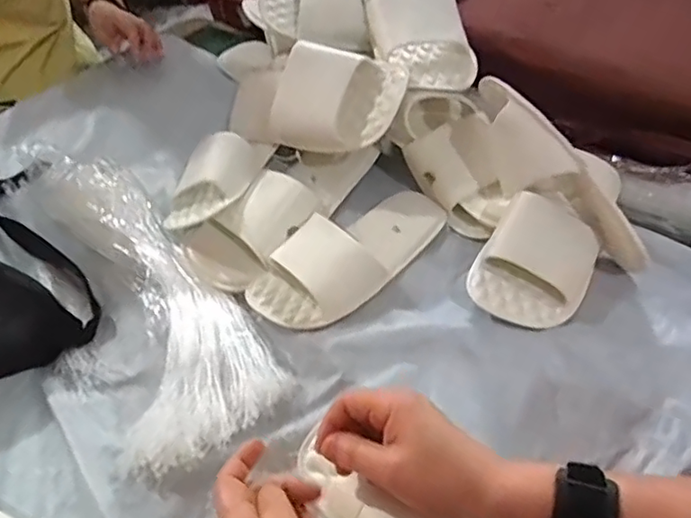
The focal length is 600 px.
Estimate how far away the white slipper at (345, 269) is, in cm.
60.6
